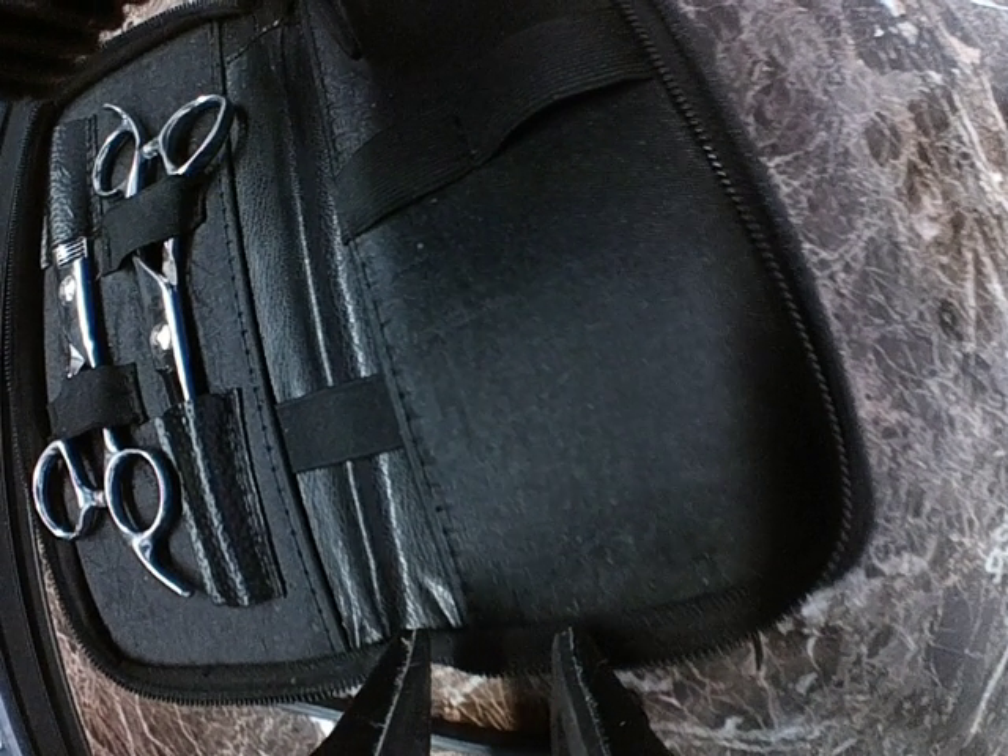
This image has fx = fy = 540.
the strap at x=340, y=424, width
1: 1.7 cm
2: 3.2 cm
1
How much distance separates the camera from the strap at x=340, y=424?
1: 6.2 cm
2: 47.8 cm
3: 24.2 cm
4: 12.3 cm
4
